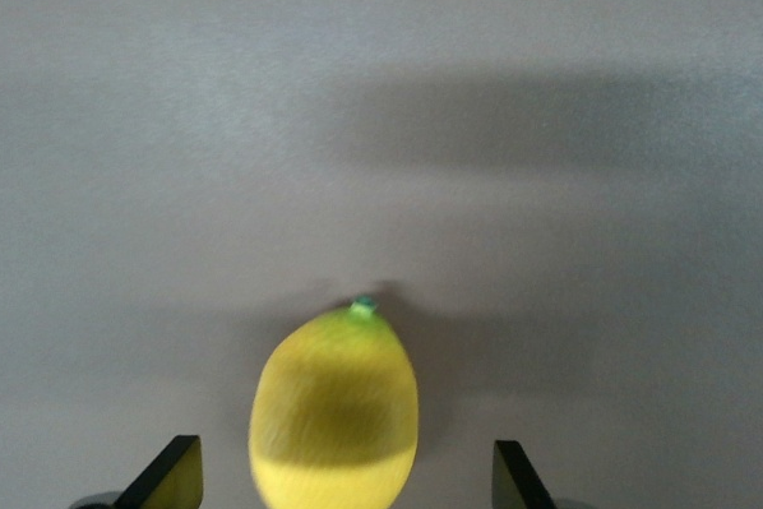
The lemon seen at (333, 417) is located 1.7 cm from the end effector's fingertips.
